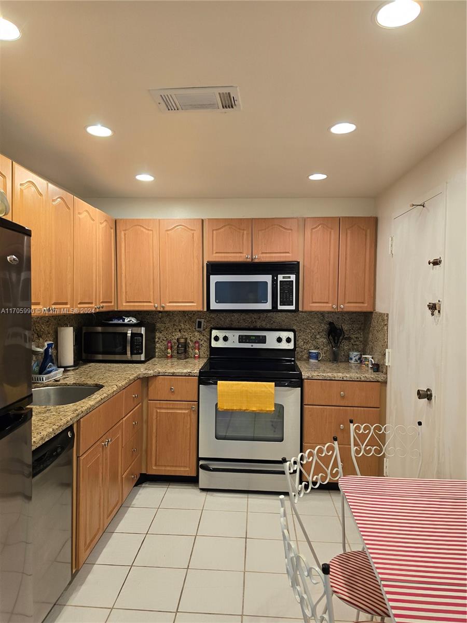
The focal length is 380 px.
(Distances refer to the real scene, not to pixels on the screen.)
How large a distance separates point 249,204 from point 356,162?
1.14 m

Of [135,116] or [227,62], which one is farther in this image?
[135,116]

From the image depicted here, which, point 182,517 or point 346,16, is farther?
point 182,517

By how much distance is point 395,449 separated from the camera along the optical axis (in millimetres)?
2613

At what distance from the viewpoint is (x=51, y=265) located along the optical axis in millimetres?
2186

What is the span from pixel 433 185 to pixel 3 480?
2409 mm

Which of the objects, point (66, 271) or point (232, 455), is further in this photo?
point (232, 455)

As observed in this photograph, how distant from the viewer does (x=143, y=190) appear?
123 inches

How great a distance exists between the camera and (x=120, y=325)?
3199mm

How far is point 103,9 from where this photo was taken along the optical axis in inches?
43.5

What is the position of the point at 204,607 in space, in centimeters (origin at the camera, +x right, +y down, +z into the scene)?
(-14, 140, 178)

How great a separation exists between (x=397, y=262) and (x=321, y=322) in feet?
3.38

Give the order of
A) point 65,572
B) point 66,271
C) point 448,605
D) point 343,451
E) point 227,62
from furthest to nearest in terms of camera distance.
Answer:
point 343,451 > point 66,271 > point 65,572 > point 227,62 > point 448,605

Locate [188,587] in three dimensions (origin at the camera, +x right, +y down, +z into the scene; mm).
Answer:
(-230, 1398, 1902)

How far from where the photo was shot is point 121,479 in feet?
8.29

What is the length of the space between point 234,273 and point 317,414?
51.6 inches

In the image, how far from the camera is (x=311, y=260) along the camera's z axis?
3.20 metres

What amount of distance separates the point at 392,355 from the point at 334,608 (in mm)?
1588

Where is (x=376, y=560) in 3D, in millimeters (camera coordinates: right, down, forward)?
(385, 670, 1013)

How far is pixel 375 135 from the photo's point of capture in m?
1.97

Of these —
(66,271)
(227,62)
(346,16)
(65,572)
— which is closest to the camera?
(346,16)

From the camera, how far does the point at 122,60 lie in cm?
134

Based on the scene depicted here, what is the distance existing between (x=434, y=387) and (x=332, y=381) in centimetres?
93
